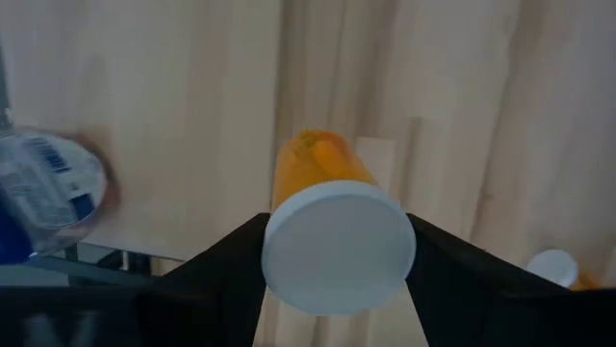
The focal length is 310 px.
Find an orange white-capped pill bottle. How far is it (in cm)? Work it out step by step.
Pixel: (332, 222)
Edge pixels: (272, 214), (415, 239)
Span in the image = √((415 − 272)² + (239 − 214)²) = 145 px
Actual span ≈ 4.1 cm
Distance = focal length × actual span / span in the image = 310 × 4.1 / 145 = 8.8 cm
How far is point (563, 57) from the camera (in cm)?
28.7
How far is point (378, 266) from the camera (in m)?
0.091
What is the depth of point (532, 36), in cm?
28.7
